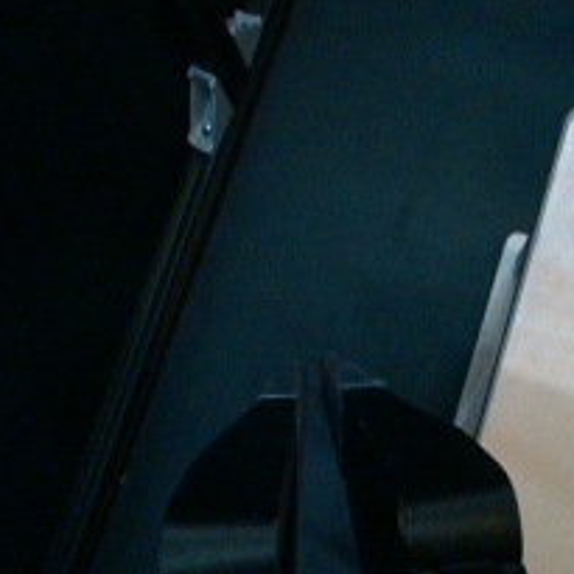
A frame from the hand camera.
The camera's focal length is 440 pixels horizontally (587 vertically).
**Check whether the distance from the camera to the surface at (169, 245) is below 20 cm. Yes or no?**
no

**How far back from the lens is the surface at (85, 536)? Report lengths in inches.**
13.4

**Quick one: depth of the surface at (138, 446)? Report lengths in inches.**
13.9

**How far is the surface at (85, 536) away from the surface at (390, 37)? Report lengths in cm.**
38.1

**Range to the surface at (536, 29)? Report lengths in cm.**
31.8

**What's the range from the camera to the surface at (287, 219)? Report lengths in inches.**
13.7

